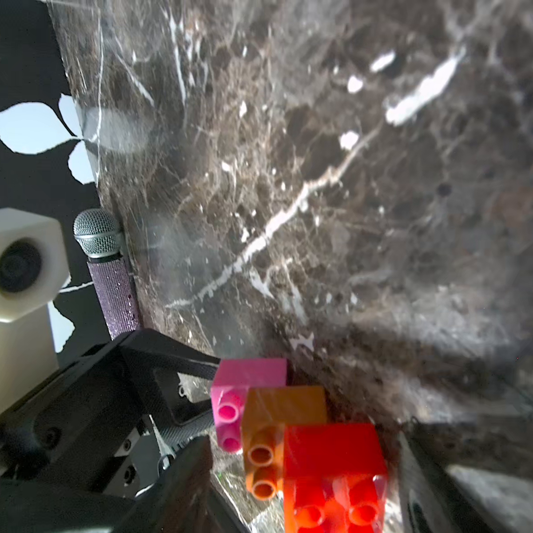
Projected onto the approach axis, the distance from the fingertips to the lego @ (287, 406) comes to 0.018m.
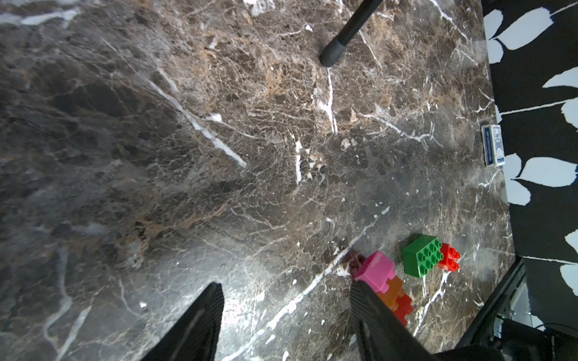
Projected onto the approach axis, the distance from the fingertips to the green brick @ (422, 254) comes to 0.128m.
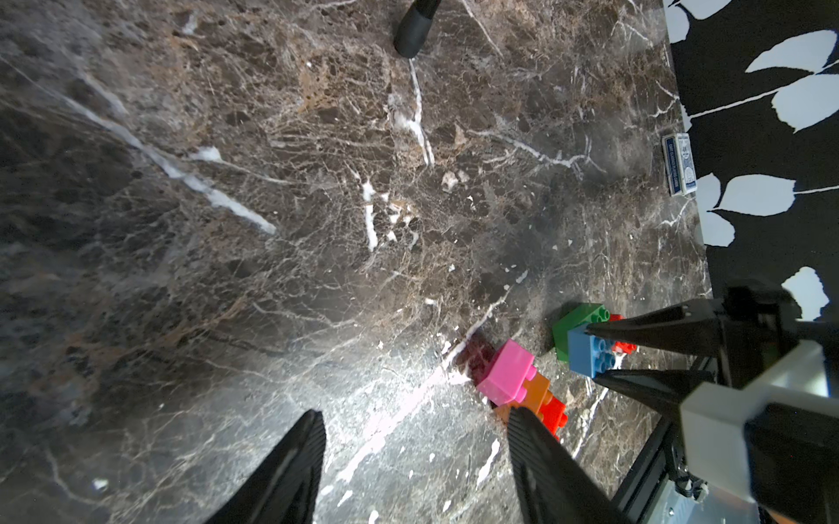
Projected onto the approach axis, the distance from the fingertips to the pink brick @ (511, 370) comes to 0.076m.
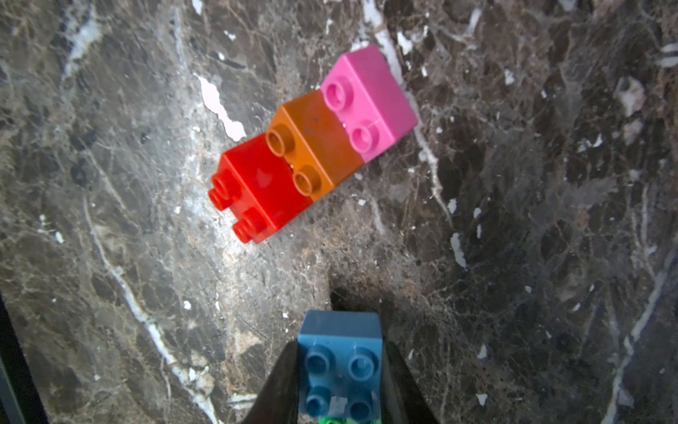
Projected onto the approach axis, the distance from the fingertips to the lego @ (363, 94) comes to 0.025m.
